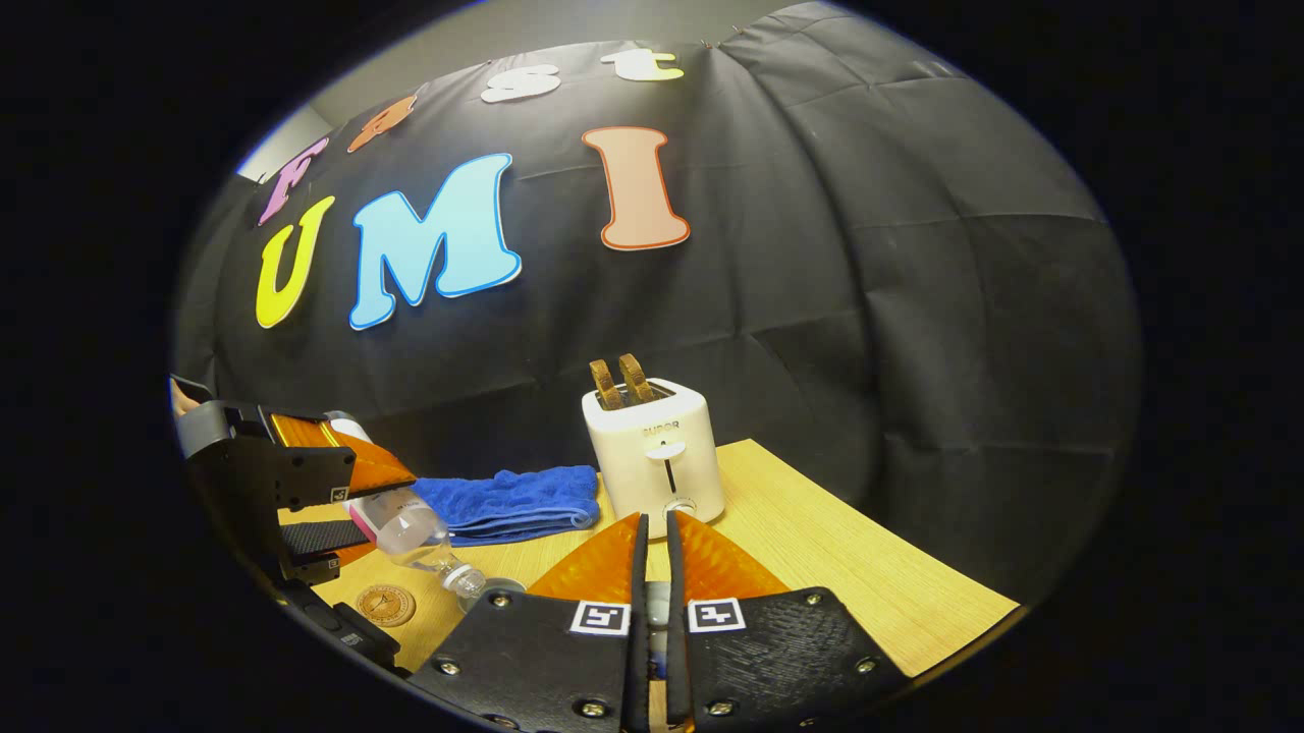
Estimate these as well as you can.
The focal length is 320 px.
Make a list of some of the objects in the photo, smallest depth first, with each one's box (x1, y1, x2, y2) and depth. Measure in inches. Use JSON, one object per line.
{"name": "white toaster", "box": [582, 378, 724, 539], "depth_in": 11.3}
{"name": "toasted bread slice", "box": [589, 359, 624, 410], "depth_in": 14.5}
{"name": "blue towel", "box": [413, 465, 599, 547], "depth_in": 14.5}
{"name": "toasted bread slice", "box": [619, 353, 657, 404], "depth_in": 14.8}
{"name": "blue letter M", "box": [349, 154, 521, 330], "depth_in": 16.4}
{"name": "orange letter I", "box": [582, 126, 690, 250], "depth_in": 19.7}

